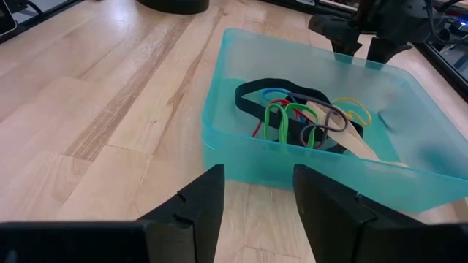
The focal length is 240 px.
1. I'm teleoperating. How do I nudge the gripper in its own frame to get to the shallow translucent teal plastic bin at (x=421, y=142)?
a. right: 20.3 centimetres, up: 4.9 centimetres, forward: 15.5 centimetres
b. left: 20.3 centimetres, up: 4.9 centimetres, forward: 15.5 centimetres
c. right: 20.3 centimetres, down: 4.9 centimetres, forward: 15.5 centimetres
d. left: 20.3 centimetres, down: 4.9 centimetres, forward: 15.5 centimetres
c
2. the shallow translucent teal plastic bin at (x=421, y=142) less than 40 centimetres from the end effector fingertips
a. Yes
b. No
a
